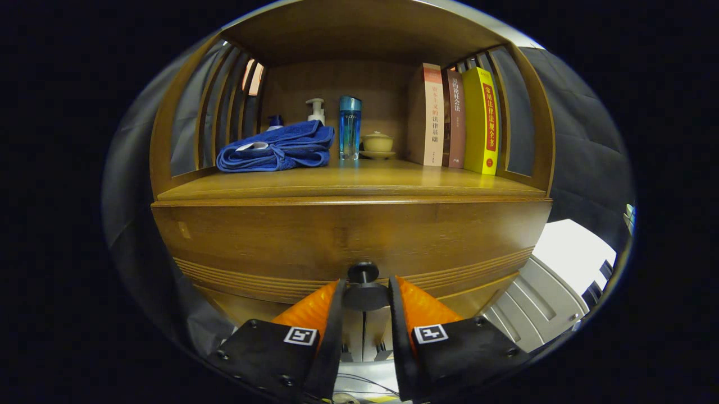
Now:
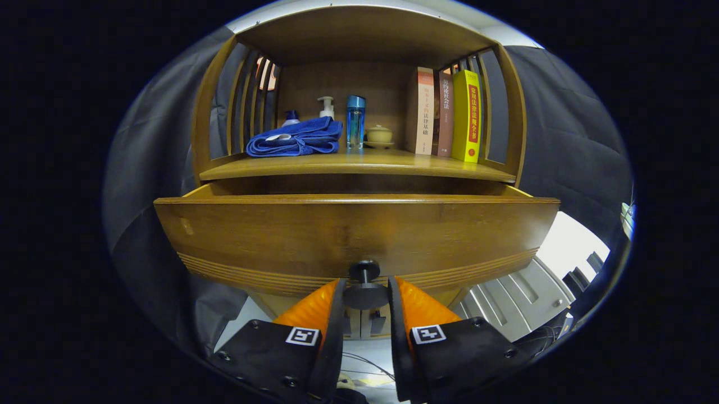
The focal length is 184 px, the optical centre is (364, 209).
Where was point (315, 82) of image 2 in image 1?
[304, 83]
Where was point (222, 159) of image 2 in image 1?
[186, 176]
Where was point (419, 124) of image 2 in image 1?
[427, 130]
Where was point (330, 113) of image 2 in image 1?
[320, 117]
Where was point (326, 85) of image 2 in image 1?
[317, 87]
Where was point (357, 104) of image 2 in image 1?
[352, 107]
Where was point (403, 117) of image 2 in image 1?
[405, 122]
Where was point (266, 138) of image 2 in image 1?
[237, 148]
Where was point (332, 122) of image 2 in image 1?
[322, 127]
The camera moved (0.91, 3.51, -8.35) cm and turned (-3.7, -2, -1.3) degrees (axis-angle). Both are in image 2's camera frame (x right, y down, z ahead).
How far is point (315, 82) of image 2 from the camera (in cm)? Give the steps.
Match in image 1: (304, 83)
Lens distortion: too large to triangulate
Depth by eye ≈ 44.9 cm
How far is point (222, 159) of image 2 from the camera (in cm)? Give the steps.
Match in image 1: (186, 176)
Lens distortion: too large to triangulate
Depth by eye ≈ 27.6 cm
